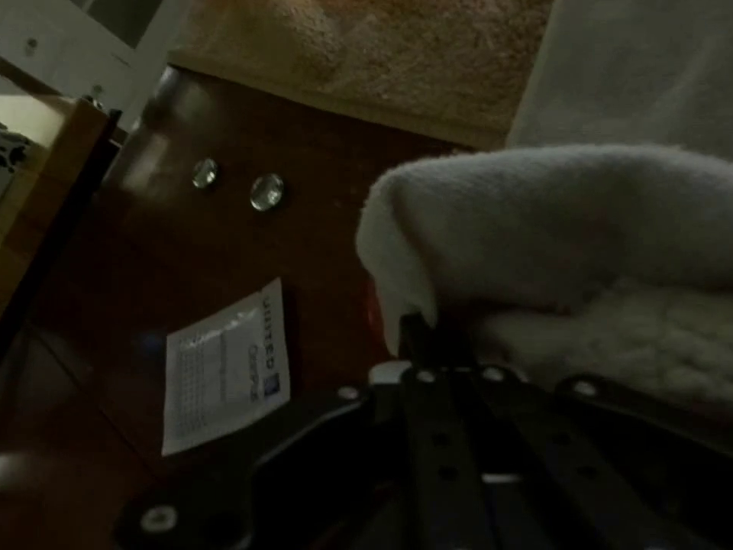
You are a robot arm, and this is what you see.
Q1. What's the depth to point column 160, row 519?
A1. 0.083 meters.

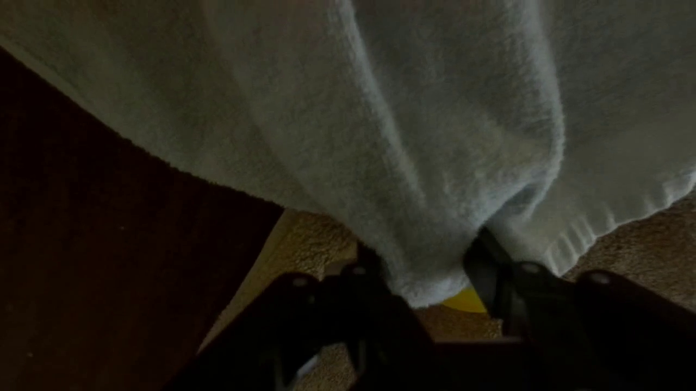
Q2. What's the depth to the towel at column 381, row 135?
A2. 0.140 meters.

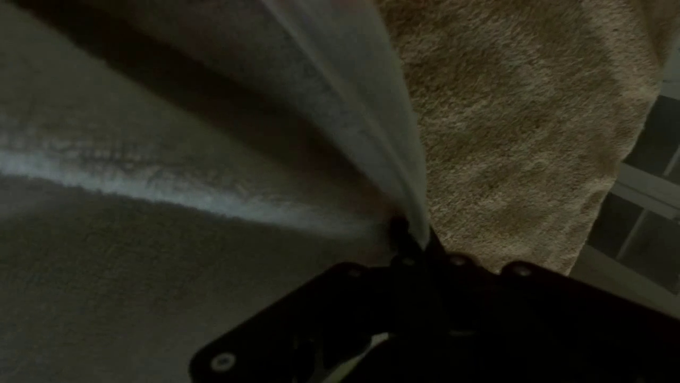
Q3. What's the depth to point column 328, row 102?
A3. 0.142 meters.

